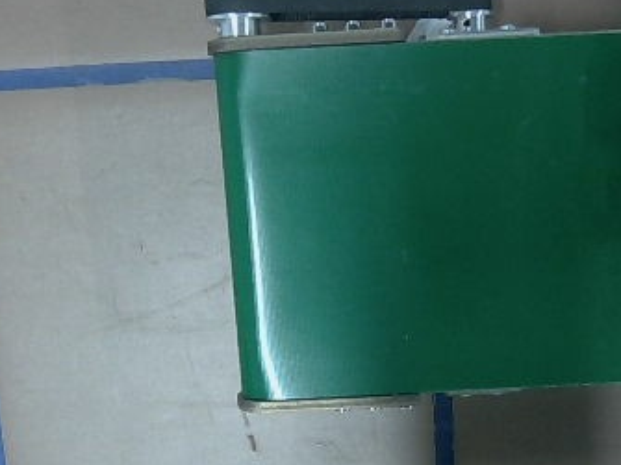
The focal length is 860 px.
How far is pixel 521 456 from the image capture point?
445mm

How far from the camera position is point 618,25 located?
16.48 inches

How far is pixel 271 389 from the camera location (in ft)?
1.23

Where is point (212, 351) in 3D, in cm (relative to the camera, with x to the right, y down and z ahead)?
(-5.1, 6.2, 44.9)

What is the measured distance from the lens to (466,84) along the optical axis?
0.36 m

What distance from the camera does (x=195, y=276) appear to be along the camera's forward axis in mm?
446

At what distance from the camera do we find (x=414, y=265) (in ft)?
1.20

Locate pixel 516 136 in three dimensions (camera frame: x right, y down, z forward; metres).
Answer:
(0.086, -0.040, 0.359)

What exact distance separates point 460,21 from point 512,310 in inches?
5.06

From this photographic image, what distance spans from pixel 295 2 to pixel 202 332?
0.18m

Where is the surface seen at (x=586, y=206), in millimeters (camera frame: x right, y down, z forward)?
(117, -11, 361)

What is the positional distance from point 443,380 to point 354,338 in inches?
1.70

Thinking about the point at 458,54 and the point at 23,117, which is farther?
the point at 23,117

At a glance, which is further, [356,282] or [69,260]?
[69,260]

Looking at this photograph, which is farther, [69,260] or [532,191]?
[69,260]

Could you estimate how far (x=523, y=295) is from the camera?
36.5cm

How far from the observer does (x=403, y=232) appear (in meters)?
0.37

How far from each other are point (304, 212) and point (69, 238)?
14.5cm

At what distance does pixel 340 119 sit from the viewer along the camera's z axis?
362 mm

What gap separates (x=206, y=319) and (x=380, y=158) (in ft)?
0.46
